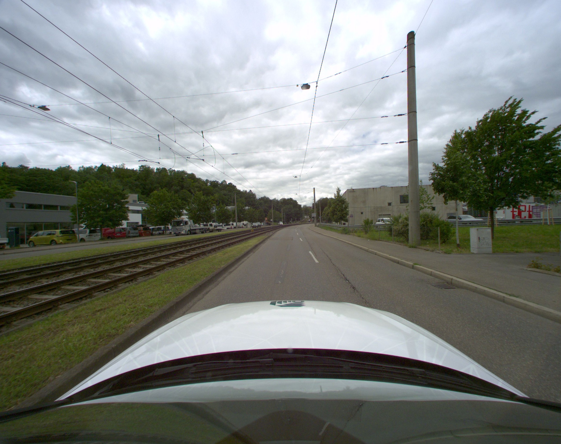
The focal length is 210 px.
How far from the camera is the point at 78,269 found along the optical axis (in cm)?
749

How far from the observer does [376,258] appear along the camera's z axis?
347 inches

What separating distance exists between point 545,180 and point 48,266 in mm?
24181

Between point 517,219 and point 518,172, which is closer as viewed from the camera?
point 518,172

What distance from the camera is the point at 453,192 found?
9.83m

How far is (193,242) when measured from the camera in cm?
1874

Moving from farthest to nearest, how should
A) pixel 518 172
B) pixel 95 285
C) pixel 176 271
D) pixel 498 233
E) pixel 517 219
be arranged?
pixel 517 219 > pixel 498 233 > pixel 518 172 > pixel 176 271 > pixel 95 285

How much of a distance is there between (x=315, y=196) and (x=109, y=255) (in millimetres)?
54220

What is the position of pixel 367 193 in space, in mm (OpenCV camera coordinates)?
(16328, -5266, 41146)

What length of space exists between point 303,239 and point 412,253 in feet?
32.9

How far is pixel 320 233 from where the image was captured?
27.7m

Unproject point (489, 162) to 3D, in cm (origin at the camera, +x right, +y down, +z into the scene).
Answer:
(1245, -350, 1277)

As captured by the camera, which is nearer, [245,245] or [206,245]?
[245,245]

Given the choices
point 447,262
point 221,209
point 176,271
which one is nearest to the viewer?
point 176,271

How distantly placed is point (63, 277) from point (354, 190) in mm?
41350

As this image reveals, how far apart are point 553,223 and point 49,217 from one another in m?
66.9

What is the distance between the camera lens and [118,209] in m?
26.9

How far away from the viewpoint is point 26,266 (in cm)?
799

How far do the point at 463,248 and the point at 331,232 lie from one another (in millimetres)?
16306

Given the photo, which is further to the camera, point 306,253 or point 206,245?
point 206,245

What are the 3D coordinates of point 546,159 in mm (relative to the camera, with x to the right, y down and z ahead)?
(14895, -3443, 11912)

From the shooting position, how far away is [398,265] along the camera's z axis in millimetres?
7355

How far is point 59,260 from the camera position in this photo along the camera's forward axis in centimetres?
921
